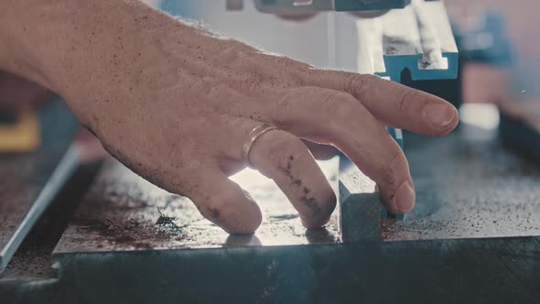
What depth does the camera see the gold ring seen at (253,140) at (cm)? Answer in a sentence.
The range from the camera to the gold ring seen at (253,140) is 53.8 cm.
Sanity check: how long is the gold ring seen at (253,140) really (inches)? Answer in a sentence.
The span of the gold ring seen at (253,140) along its longest direction is 0.8 in.
